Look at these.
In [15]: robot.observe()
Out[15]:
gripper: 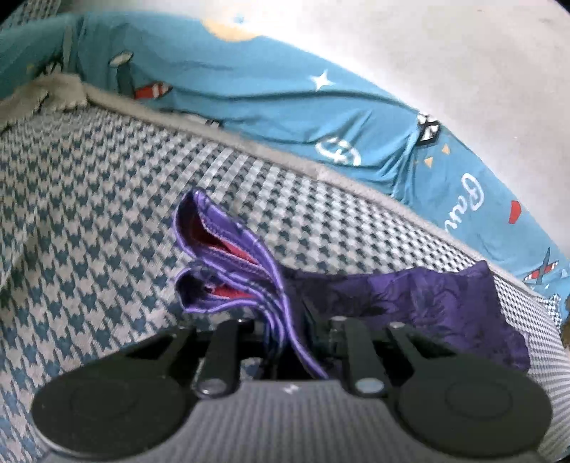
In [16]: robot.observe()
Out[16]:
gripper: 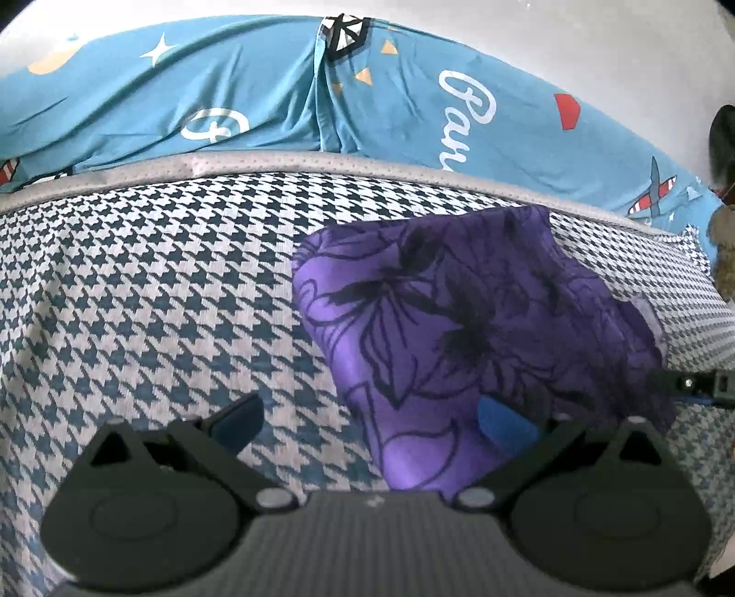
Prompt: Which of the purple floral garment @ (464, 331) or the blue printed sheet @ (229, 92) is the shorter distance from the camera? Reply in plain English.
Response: I'd say the purple floral garment.

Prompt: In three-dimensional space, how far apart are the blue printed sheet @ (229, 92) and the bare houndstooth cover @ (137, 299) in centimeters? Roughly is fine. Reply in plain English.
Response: It comes to 21 centimeters.

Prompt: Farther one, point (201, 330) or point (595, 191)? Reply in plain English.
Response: It's point (595, 191).

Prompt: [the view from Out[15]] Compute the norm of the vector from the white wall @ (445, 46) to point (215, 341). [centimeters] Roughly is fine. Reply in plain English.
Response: They're about 56 centimeters apart.

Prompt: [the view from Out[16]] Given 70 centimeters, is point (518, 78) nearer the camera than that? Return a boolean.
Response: True

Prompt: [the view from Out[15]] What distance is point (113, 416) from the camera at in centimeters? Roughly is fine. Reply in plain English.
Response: It's roughly 4 centimeters from the lens.

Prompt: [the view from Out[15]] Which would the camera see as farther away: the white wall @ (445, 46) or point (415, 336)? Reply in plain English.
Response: My answer is the white wall @ (445, 46).

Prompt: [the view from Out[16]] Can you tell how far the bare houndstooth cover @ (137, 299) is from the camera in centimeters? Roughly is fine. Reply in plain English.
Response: Roughly 18 centimeters from the viewpoint.

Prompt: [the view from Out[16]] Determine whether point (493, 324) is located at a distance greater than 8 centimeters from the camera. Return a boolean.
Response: True

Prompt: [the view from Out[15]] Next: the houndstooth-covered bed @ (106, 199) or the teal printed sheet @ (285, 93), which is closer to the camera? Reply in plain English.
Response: The houndstooth-covered bed, by the look of it.

